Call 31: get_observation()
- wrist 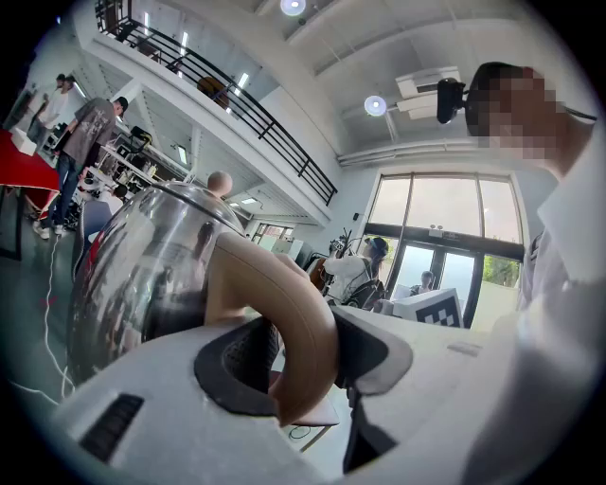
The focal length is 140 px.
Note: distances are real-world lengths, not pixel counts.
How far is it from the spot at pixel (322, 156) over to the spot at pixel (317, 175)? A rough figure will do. 0.7m
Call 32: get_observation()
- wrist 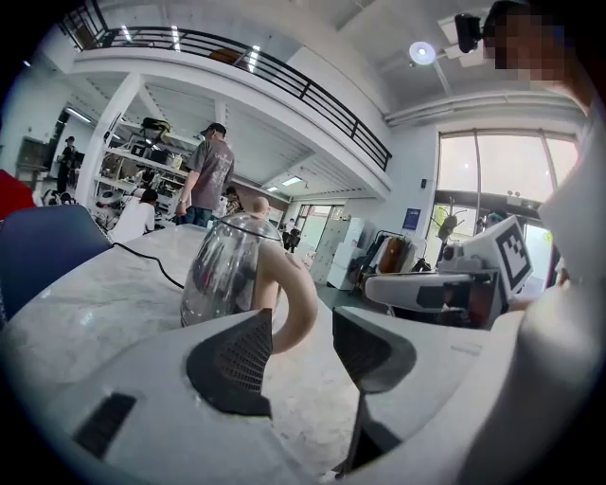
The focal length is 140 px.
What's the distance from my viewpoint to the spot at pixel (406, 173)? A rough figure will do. 2.8m
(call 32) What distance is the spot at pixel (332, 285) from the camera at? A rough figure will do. 3.3m
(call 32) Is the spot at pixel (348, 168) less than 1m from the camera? no
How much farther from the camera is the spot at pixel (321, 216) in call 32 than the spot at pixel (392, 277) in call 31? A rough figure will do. 2.6m
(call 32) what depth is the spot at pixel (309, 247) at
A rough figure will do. 4.9m
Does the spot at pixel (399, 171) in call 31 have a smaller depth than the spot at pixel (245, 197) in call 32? yes
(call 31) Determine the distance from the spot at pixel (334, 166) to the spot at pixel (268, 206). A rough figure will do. 2.8m
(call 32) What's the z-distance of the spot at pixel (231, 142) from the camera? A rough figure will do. 3.2m
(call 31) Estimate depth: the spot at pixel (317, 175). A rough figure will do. 3.9m
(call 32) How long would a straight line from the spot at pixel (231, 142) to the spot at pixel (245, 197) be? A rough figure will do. 2.8m
